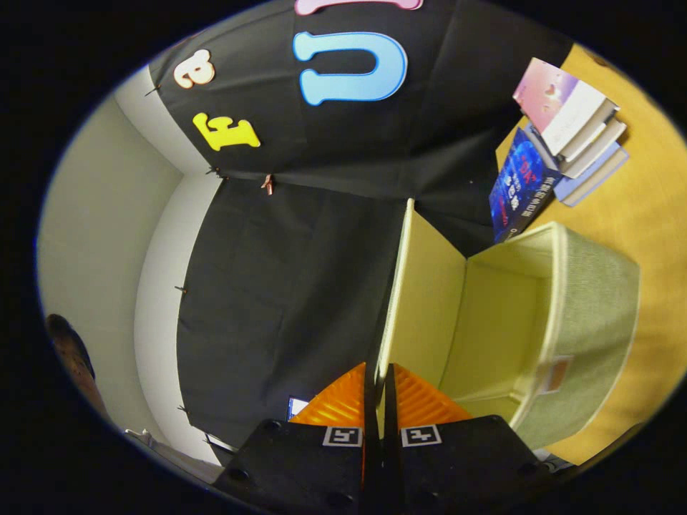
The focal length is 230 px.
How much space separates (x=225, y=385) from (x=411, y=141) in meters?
1.497

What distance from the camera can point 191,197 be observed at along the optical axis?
126.8 centimetres

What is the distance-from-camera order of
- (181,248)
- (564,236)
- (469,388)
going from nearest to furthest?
1. (564,236)
2. (469,388)
3. (181,248)

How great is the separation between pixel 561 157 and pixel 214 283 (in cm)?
138.6

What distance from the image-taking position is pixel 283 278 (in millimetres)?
1028

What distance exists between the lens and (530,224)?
1.167 feet

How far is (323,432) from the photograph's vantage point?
58 millimetres

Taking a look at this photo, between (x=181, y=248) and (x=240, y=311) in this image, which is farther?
(x=181, y=248)

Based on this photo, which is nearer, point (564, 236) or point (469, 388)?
point (564, 236)

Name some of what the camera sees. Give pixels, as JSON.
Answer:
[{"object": "yellow wooden tabletop", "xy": [662, 214]}]

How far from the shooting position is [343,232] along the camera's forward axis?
1.017 metres

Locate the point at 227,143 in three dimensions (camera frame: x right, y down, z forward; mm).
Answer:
(-590, -630, 917)

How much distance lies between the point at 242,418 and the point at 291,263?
998 mm

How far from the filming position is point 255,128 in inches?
30.74

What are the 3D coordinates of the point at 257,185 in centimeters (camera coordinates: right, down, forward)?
(-51.0, -47.1, 124.0)

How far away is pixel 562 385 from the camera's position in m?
0.096

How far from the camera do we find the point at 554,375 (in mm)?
98

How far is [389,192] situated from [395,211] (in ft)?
0.333
